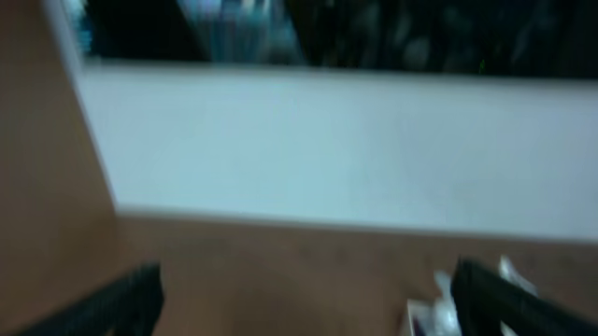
Question: From point 21,268, how far is point 144,130, in cm? Round it.
Answer: 37

Question: Report the depth value at point 284,114. Use cm. Round it.
Answer: 67

Question: What's the distance to point 144,130 from the camera position, in cm? Round it.
Answer: 72

Question: Distance from point 153,135 to point 284,114, in cm? Round it.
Answer: 33

Question: Find the distance between point 217,282 and the camera. Use cm. Round it.
Answer: 63

Question: What's the camera depth reading for point 42,165, in cm? Round it.
Answer: 63

Question: Can you tell how far point 433,122 is from the camera, in cm? Round it.
Answer: 65

